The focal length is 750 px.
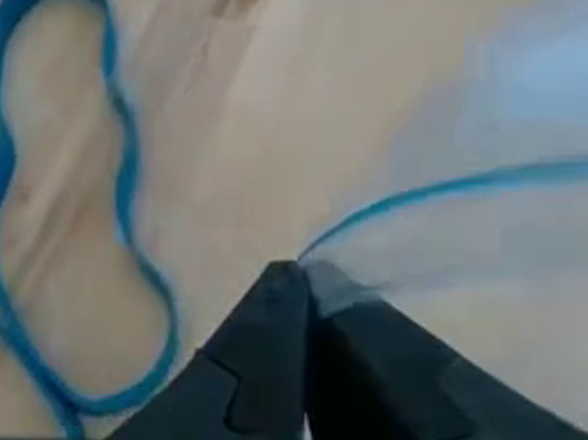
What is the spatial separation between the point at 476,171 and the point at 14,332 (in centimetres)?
14.8

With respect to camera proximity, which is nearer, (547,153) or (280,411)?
(280,411)

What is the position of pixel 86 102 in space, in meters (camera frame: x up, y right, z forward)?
(0.040, -0.071, 0.245)

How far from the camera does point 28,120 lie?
0.794 feet

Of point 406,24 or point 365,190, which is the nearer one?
point 365,190

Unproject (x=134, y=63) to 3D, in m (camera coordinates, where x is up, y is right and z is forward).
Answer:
(0.054, -0.055, 0.252)

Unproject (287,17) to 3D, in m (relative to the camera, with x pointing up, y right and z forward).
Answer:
(0.072, -0.003, 0.262)

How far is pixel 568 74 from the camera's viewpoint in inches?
10.06

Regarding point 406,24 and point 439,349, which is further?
point 406,24

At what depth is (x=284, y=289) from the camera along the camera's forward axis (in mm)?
95

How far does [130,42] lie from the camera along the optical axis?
256 millimetres

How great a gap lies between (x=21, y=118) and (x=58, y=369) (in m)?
0.087

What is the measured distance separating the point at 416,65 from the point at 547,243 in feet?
0.236

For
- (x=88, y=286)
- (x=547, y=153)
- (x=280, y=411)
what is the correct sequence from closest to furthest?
(x=280, y=411) → (x=88, y=286) → (x=547, y=153)

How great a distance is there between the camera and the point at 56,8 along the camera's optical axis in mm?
261

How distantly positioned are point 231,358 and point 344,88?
0.615 ft

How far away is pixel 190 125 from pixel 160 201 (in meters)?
0.029

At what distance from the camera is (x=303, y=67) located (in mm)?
253

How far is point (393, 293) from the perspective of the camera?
0.731ft

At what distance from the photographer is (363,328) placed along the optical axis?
0.083 meters

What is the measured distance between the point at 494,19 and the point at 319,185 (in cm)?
9.0

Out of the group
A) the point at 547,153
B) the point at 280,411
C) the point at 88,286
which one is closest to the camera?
the point at 280,411

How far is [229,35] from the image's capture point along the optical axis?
258 mm
